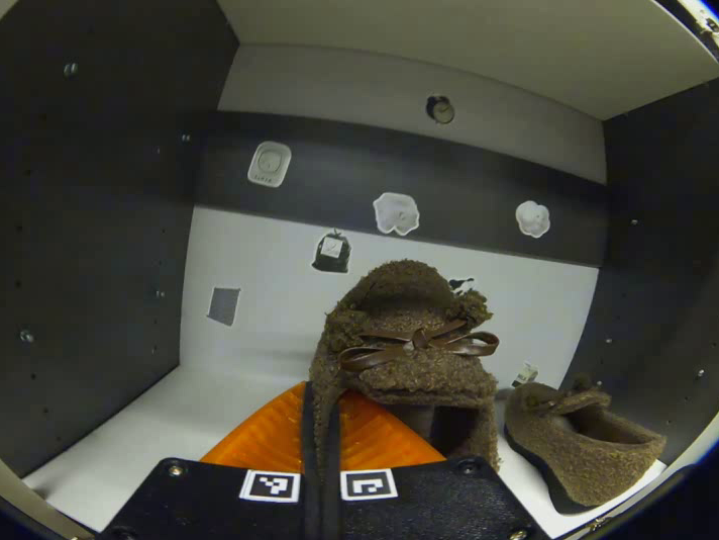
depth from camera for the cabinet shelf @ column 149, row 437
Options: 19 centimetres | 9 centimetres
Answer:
19 centimetres
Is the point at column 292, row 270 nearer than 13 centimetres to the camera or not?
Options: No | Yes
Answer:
No
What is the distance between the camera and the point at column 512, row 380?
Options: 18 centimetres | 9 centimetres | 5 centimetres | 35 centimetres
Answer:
35 centimetres
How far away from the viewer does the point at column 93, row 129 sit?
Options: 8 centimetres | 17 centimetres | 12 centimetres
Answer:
12 centimetres
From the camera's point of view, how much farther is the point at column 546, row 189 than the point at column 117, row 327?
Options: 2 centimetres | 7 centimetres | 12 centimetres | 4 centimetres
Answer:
12 centimetres
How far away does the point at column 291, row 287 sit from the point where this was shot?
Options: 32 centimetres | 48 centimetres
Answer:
32 centimetres
